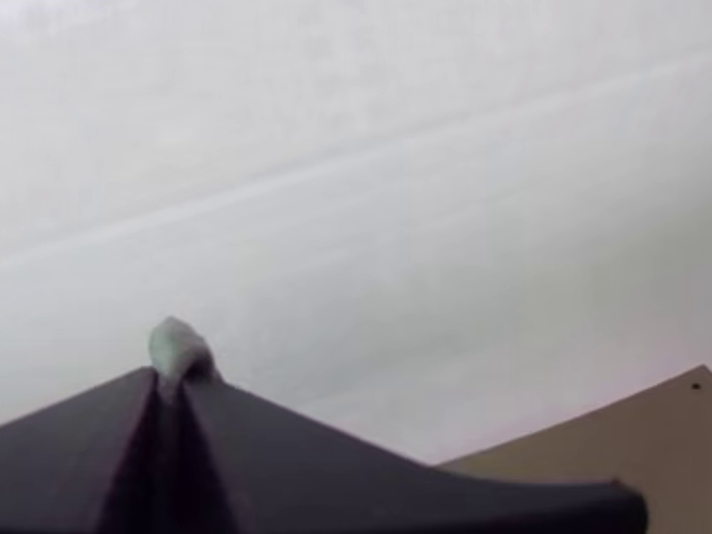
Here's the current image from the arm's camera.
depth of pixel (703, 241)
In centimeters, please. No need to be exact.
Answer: 50 centimeters
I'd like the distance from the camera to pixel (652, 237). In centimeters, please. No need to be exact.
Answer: 49 centimeters
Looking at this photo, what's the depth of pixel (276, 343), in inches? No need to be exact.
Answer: 18 inches
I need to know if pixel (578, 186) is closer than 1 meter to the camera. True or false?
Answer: true
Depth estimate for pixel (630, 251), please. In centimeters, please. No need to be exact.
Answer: 49 centimeters
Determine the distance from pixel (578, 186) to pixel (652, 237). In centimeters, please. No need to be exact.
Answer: 9 centimeters
